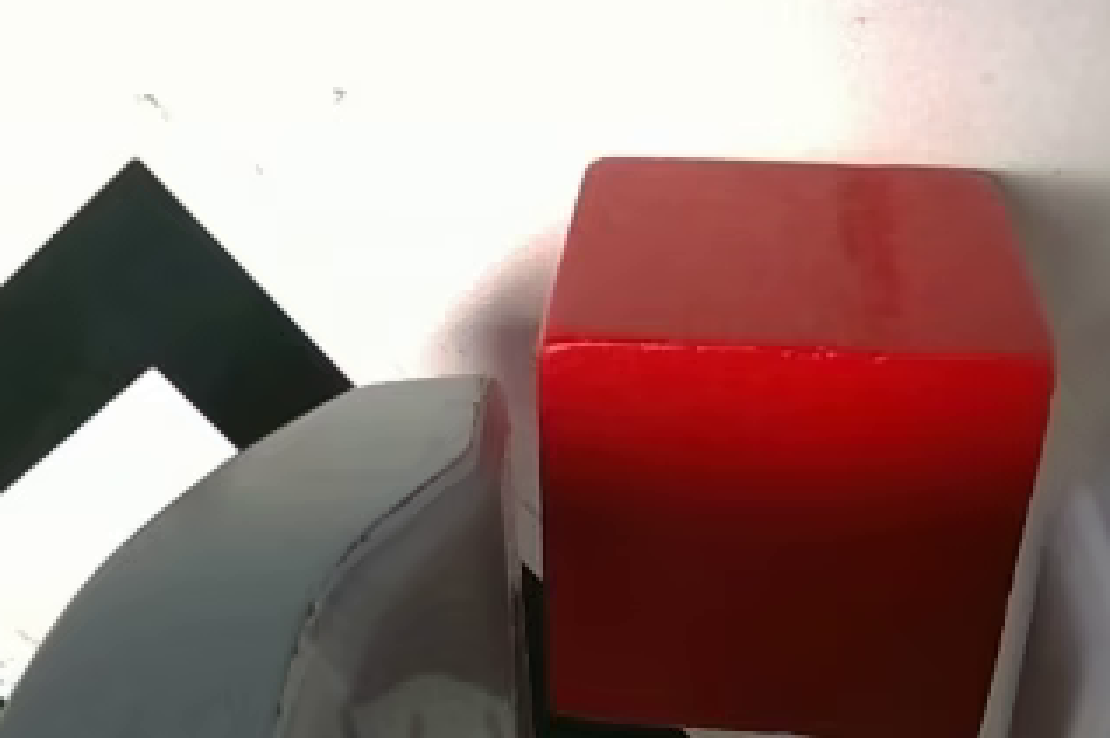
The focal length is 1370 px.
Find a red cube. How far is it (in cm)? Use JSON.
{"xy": [793, 355], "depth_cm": 10.3}
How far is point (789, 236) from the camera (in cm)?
12.0
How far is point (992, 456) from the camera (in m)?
0.104
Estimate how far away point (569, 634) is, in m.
0.122
